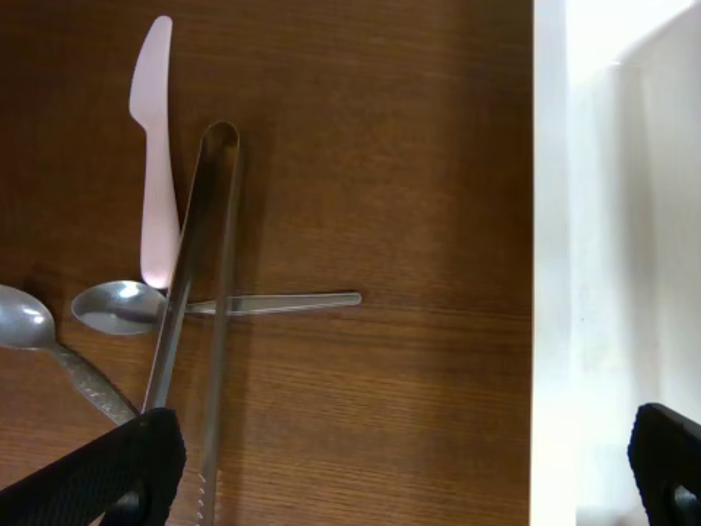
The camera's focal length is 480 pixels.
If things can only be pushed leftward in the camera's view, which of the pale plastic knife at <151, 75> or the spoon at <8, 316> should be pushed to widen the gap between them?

the spoon

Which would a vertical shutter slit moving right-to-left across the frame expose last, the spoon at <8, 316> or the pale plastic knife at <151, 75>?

the spoon

